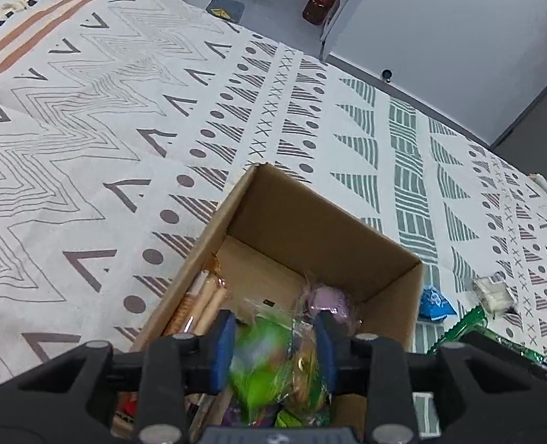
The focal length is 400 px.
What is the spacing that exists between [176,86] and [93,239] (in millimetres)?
264

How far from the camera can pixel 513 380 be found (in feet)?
0.240

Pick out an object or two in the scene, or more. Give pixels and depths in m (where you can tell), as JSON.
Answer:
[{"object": "open cardboard box", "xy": [338, 226], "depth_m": 0.307}, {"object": "light green snack packet", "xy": [258, 362]}]

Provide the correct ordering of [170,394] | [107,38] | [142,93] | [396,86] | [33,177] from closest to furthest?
1. [170,394]
2. [33,177]
3. [142,93]
4. [107,38]
5. [396,86]

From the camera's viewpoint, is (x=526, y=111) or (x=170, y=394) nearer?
(x=170, y=394)

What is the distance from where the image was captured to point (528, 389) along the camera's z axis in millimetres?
68

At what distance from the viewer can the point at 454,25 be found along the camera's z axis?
1372mm

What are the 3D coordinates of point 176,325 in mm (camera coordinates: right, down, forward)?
(-60, 64, 236)

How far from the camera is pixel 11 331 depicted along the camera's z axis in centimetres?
23.7

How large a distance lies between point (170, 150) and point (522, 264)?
1.832ft

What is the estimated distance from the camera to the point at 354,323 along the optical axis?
341 mm

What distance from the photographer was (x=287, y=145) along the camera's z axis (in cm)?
49.5

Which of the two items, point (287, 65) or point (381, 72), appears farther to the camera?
point (381, 72)

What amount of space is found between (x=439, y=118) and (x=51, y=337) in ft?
5.838

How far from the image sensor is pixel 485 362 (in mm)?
82

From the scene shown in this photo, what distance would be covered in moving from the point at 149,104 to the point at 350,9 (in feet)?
4.552

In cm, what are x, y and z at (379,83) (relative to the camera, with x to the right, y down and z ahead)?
(46.4, -60.6, 161.7)

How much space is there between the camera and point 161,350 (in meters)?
0.091
